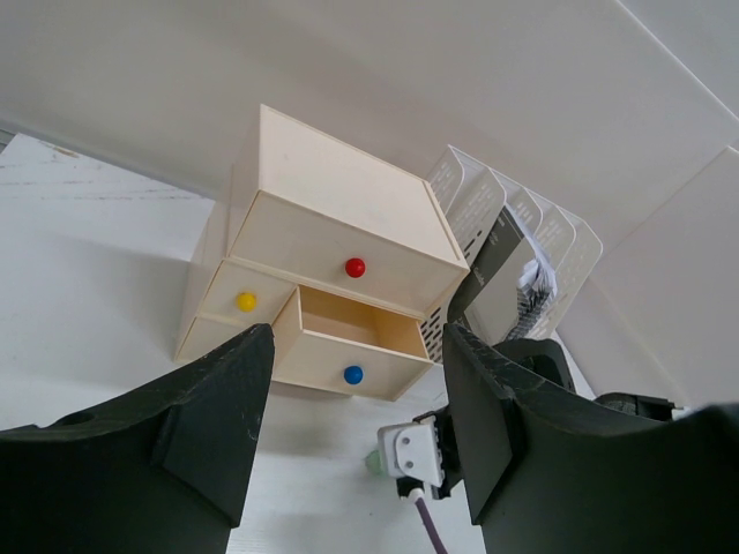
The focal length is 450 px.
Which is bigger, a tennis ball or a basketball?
A basketball

How far is the yellow knob located at (245, 302) from me, looking through this camera? No need to be exact. Write numbers in words.
forty-three centimetres

Compared with pixel (320, 223), is pixel (326, 478) closer to the camera? (yes/no)
no

Compute the depth of the red knob located at (356, 267) in camera coordinates. No need to be exact. Write numbers in words.
forty-two centimetres

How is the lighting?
The lighting is soft and fairly even, with faint shadows.

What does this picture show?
A gripper's black fingers reach over a white surface toward a small cream drawer cabinet with colored knobs, next to a white rack holding flat items.

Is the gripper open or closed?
The gripper is open.

